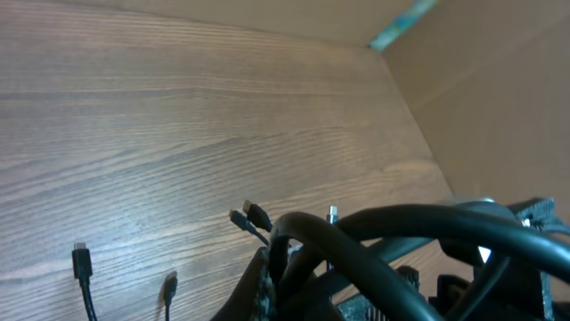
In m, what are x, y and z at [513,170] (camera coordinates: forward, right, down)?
(0.688, 0.547, 0.024)

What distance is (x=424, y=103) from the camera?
2.731 ft

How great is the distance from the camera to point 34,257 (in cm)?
30.3

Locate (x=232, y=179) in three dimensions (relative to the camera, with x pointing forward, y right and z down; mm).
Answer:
(464, -85, 30)

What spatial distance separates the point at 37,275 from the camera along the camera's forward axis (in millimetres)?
299

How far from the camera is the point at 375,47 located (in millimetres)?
909

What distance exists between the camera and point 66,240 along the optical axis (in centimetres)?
32.3

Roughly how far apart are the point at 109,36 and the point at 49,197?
10.50 inches

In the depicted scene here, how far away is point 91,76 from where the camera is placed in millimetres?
411

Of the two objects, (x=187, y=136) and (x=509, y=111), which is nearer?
(x=187, y=136)

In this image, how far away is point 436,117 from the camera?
0.811m

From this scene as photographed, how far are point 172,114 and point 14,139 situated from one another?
0.188 meters

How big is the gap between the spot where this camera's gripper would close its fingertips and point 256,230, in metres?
0.362

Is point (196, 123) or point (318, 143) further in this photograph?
point (318, 143)

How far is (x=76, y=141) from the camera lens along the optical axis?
0.368 meters

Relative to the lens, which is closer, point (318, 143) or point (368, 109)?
point (318, 143)

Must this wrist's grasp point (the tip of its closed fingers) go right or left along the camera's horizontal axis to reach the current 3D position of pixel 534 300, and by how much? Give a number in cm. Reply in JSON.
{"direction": "right", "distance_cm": 15.0}

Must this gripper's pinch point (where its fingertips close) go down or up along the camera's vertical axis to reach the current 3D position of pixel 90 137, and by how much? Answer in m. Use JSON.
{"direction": "up", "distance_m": 0.064}

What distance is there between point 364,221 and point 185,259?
0.363 m

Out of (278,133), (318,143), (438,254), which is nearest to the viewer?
(278,133)

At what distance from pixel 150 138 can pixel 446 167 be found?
0.758 m

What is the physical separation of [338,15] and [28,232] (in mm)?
712

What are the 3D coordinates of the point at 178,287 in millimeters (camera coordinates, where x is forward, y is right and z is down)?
(363, -135, 160)

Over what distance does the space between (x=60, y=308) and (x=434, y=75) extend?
90.6 centimetres

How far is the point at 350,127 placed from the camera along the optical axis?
0.680m

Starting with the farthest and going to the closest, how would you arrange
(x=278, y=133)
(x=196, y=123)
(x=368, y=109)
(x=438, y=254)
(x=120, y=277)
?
(x=368, y=109) > (x=438, y=254) > (x=278, y=133) > (x=196, y=123) > (x=120, y=277)

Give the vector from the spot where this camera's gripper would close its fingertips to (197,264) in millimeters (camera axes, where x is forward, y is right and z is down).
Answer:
(290, -117, 104)
